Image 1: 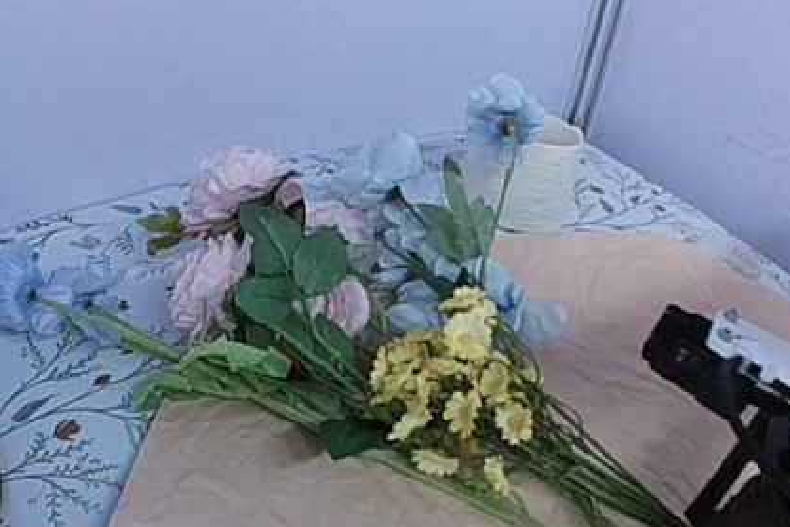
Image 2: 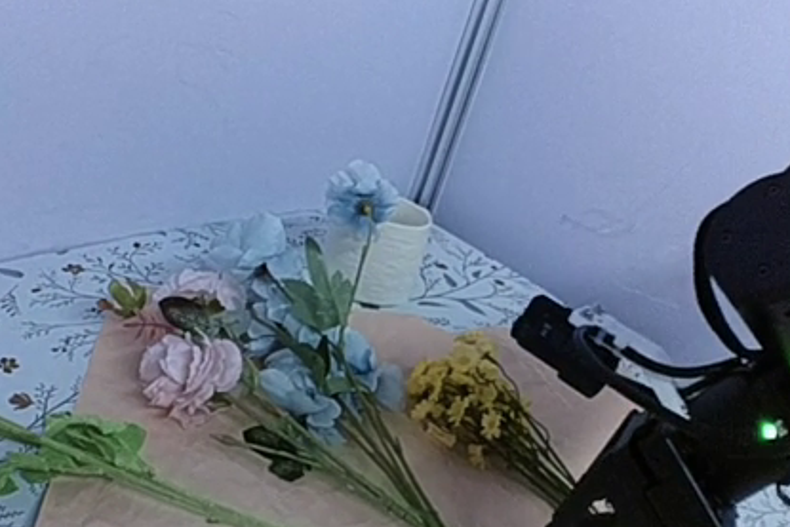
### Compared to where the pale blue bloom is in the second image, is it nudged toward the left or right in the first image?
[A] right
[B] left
A

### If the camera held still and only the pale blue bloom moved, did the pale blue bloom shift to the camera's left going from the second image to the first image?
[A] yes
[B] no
B

